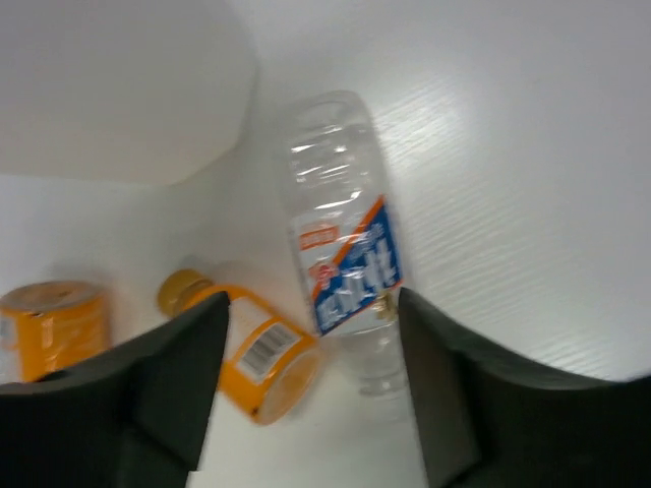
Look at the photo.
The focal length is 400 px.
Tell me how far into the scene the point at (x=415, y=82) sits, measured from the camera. Approximately 28.0 centimeters
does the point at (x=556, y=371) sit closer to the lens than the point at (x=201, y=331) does Yes
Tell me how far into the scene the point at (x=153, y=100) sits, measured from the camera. Approximately 20.3 centimeters
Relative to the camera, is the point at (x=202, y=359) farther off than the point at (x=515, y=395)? Yes
